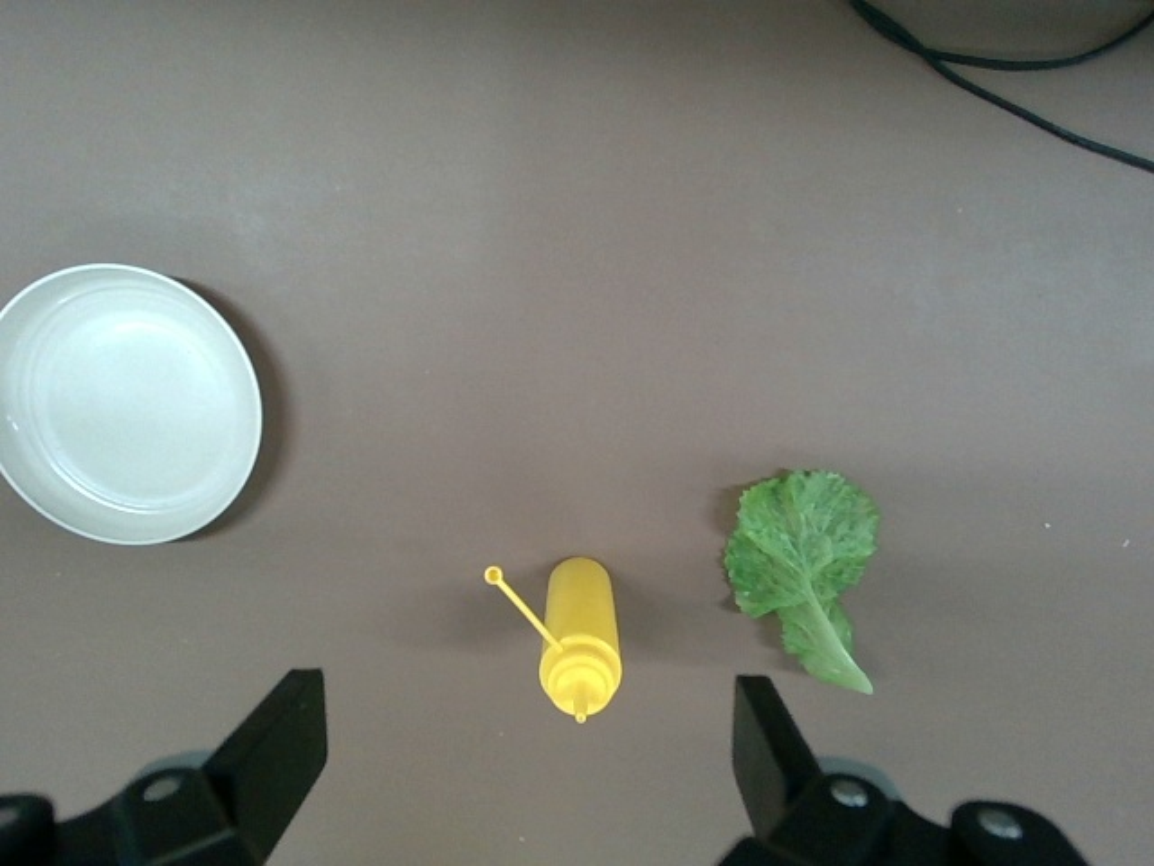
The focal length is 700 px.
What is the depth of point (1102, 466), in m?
0.526
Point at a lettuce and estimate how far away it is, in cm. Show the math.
Location: (803, 542)
Opposite edges: (797, 657), (803, 471)
Apparent size = sqrt((803 - 797)^2 + (657 - 471)^2) = 186 px
Physical size: about 14.0 cm
Depth = focal length * physical size / apparent size = 700 * 14.0 / 186 = 52.7 cm
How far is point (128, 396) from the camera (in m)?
0.503
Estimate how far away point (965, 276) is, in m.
0.502
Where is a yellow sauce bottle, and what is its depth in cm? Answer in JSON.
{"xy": [579, 630], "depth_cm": 41.1}
